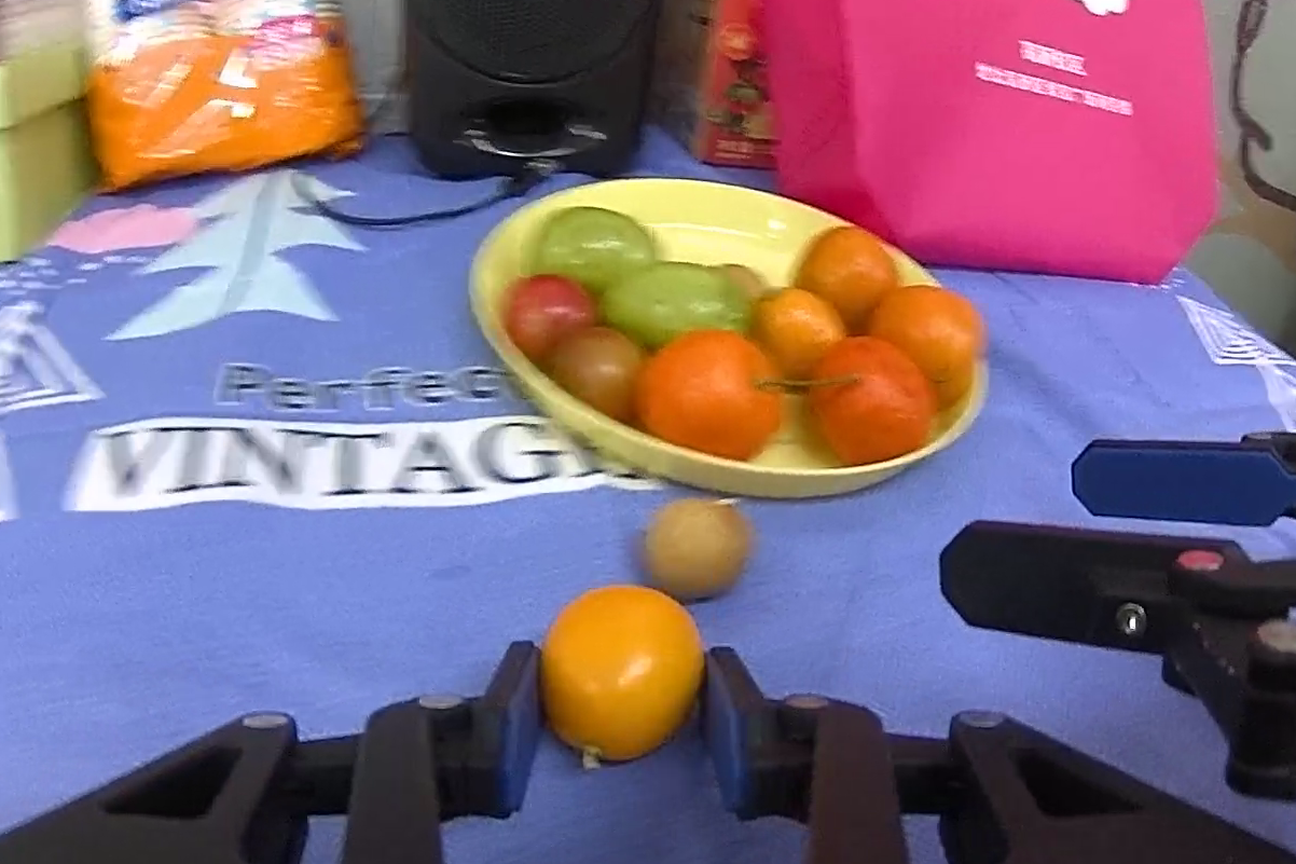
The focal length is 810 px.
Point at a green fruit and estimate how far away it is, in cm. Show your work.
Position in the image: (660, 302)
Edge pixels: (604, 316), (742, 289)
Size in pixels = sqrt((742 - 604)^2 + (316 - 289)^2) = 141 px
Real size: about 4.5 cm
Depth = focal length * real size / size in pixels = 810 * 4.5 / 141 = 25.9 cm
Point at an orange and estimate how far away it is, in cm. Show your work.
Position in the image: (624, 662)
Edge pixels: (622, 586), (622, 759)
Size in pixels = 759 - 586 = 173 px
Real size: about 3.3 cm
Depth = focal length * real size / size in pixels = 810 * 3.3 / 173 = 15.5 cm
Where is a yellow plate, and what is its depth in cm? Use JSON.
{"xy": [708, 224], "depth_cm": 35.0}
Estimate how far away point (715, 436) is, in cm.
21.7
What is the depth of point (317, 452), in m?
0.222
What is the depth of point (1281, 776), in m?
0.072
